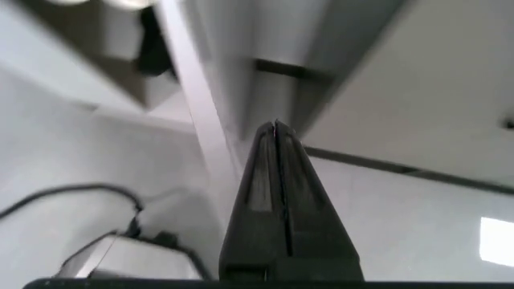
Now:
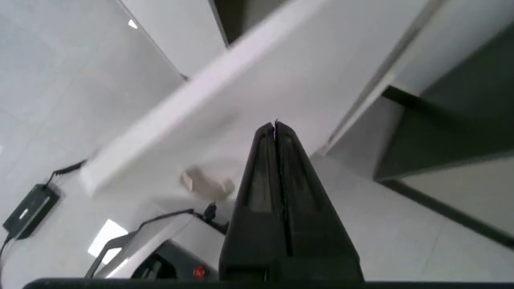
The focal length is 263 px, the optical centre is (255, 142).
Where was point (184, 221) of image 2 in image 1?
[107, 244]
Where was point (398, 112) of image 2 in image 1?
[293, 84]
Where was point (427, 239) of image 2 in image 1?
[343, 188]
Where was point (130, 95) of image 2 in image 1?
[24, 134]
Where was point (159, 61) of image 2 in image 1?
[47, 91]
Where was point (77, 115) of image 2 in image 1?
out of view
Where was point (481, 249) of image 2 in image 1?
[386, 182]
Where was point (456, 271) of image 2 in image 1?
[372, 208]
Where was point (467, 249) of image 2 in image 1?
[375, 186]
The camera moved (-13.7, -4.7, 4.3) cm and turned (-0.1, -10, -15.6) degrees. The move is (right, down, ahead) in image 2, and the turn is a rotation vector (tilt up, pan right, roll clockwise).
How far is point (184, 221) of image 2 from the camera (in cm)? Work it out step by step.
Match in image 1: (107, 244)
Lens distortion: small
With the camera's turn undone = (107, 244) rotated by (0.1, 10, 15.6) degrees = (143, 201)
Disparity in x = 143 - 184 = -41 px
Pixels from centre = 143 - 255 = -112 px
Depth = (focal length * move right - pixels from centre * move ahead) / disparity = (263 * (-13.7) - (-112) * 4.3) / (-41) = (-3603.1 - (-481.6)) / (-41) = -3121.5 / (-41) = 76.1 cm
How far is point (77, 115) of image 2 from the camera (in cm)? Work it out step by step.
Match in image 1: out of view, so can't triangulate
Depth by eye ≈ 109.1 cm
